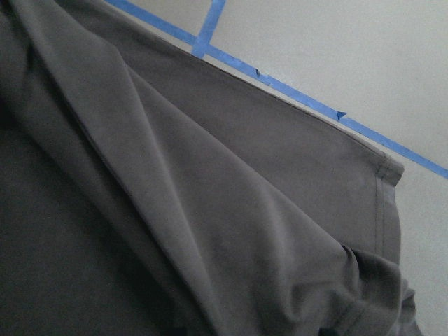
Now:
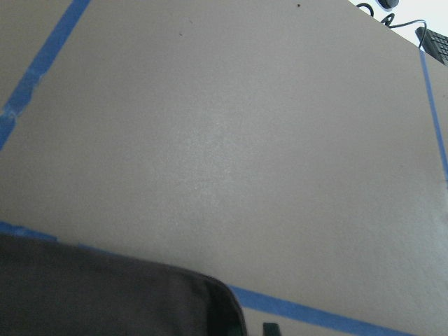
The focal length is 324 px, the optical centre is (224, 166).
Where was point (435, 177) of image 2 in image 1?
out of view
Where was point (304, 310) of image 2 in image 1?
[408, 152]
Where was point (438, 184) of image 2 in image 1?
out of view
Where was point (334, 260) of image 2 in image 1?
[428, 129]
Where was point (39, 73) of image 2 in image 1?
out of view
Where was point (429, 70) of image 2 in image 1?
out of view
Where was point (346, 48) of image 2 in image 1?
out of view
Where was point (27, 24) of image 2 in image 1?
out of view
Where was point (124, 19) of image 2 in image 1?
out of view
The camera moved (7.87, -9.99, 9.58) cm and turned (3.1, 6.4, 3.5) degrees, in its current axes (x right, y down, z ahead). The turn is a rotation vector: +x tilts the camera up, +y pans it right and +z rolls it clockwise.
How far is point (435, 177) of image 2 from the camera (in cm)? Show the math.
Match in image 1: out of view, so can't triangulate
Depth ≈ 35.6 cm
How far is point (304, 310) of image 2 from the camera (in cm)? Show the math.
Match in image 1: (408, 152)
Lens distortion: small
Without the rotation = (408, 152) rotated by (-3.1, -6.4, -3.5) degrees = (362, 160)
Parallax in y = 160 - 310 = -150 px
Pixels from centre = 160 - 166 = -6 px
Depth = (focal length × move down - pixels from centre × move ahead) / parallax = (324 × (-9.99) - (-6) × 9.58) / (-150) = (-3236.76 - (-57.48)) / (-150) = -3179.28 / (-150) = 21.2 cm
